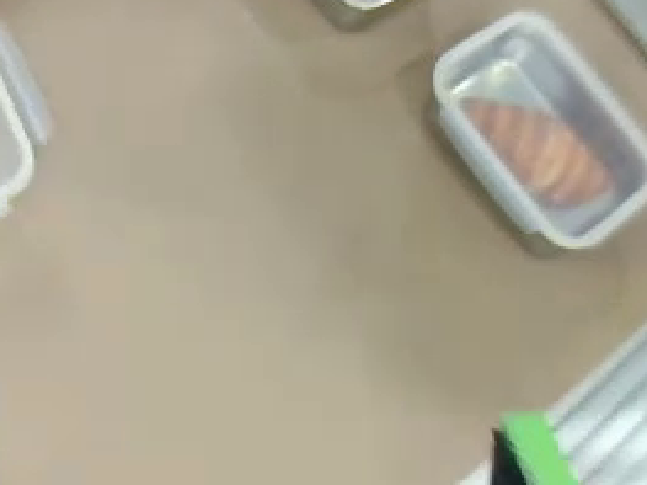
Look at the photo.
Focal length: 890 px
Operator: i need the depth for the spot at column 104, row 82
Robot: 0.700 meters
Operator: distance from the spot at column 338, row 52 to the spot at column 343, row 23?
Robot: 0.027 meters
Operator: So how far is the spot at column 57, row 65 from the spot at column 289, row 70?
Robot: 0.192 meters
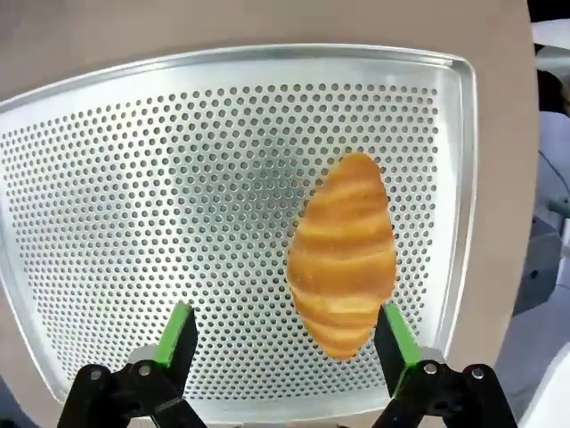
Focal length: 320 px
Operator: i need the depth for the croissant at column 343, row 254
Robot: 0.182 meters
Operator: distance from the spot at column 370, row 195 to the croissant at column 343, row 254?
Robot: 0.038 meters
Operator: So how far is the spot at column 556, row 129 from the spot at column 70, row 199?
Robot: 1.737 meters
